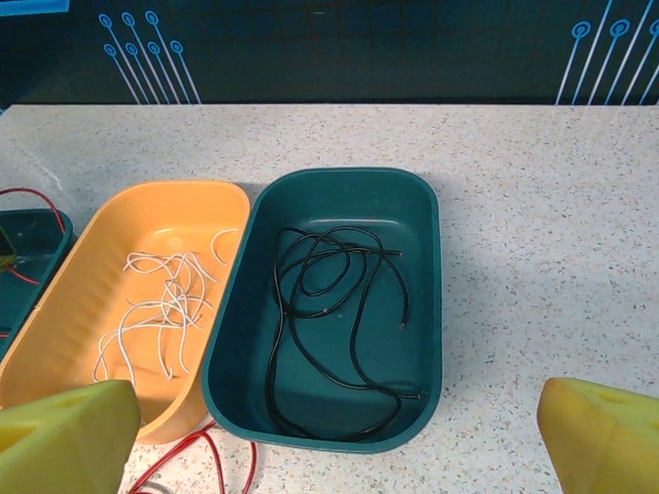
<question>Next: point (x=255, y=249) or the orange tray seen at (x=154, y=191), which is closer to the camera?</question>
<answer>point (x=255, y=249)</answer>
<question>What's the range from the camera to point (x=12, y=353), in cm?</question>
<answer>31.1 centimetres</answer>
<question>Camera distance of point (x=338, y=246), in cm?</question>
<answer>40.3 centimetres</answer>
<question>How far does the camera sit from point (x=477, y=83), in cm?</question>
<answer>50.4 centimetres</answer>
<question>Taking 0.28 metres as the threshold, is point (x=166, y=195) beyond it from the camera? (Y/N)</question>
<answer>Y</answer>
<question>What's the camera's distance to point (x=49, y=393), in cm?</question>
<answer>33.7 centimetres</answer>
